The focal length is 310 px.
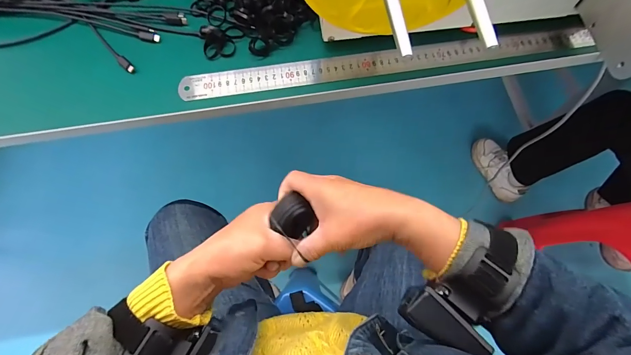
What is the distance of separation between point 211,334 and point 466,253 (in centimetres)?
22.9

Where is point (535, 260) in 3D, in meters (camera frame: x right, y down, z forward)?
(0.167, 0.063, 0.233)

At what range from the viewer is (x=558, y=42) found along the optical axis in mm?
408

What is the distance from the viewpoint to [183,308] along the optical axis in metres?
0.26

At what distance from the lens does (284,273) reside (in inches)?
41.71

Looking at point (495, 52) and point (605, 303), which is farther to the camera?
point (495, 52)

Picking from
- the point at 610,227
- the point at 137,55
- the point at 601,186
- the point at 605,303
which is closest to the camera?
the point at 605,303

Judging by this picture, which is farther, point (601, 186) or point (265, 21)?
point (601, 186)

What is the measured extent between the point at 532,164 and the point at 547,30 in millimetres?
668

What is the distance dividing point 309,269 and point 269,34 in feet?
2.71

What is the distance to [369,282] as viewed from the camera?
51.7 cm

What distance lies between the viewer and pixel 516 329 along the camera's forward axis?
232 mm

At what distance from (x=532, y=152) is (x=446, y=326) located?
91.7 centimetres

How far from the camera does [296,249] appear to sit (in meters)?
0.28

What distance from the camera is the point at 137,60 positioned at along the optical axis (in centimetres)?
48.2

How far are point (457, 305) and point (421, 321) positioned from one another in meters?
0.03

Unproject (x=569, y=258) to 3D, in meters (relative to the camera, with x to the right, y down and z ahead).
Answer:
(0.905, 0.289, 1.093)

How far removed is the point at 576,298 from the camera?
0.21 metres

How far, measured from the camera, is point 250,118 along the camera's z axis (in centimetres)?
147.6

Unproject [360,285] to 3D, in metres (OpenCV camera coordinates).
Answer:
(0.076, 0.185, 0.525)

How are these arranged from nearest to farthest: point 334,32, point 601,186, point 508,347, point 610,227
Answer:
point 508,347 < point 334,32 < point 610,227 < point 601,186

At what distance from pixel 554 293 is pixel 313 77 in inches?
12.74

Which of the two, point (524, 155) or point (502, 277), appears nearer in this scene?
point (502, 277)
